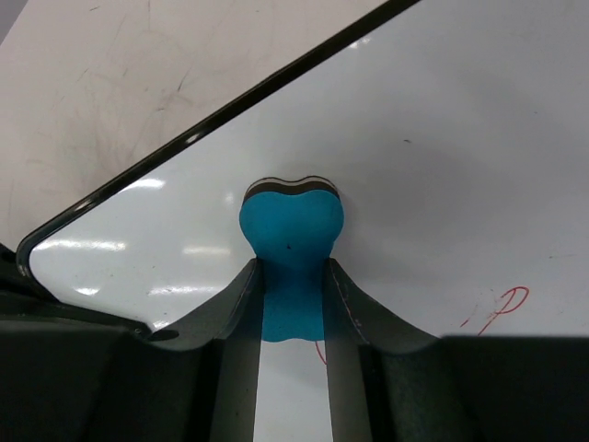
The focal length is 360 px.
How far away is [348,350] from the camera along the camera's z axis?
0.071m

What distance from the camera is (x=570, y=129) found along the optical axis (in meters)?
0.149

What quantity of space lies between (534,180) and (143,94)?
1.136ft

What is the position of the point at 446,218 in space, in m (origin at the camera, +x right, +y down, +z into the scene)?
(0.069, -0.003, 0.164)

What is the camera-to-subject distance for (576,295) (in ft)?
0.607

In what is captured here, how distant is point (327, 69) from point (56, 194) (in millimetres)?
352

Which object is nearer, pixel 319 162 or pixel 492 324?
pixel 319 162

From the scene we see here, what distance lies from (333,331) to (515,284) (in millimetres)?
131

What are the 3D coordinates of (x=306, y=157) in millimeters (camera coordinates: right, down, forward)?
(4, -28, 149)

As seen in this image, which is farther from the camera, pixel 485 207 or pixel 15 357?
pixel 485 207

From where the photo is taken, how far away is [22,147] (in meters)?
0.397

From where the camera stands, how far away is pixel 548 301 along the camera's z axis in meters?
0.186

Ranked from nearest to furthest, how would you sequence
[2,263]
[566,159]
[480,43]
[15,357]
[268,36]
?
1. [15,357]
2. [480,43]
3. [566,159]
4. [2,263]
5. [268,36]

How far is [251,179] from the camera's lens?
5.99 inches

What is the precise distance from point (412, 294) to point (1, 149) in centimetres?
47.2

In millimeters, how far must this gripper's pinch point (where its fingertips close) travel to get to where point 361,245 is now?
39

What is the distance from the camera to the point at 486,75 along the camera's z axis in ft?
0.454

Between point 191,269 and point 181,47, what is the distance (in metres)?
0.277

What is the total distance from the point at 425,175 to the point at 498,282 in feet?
0.239

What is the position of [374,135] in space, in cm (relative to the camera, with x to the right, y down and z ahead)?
(3.2, -3.7, 14.6)

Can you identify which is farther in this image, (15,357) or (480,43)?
(480,43)

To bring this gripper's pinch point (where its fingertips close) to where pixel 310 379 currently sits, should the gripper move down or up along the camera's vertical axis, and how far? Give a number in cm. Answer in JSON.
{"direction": "down", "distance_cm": 7.0}

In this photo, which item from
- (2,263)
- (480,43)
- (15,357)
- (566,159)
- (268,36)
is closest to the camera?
(15,357)

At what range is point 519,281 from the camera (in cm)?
18.0

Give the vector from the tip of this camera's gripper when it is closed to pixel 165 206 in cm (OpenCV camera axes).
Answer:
(-5.5, -2.6, 0.7)

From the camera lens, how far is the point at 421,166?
0.153 meters

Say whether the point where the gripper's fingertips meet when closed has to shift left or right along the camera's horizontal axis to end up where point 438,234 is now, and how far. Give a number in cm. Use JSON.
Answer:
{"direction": "right", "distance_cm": 6.8}
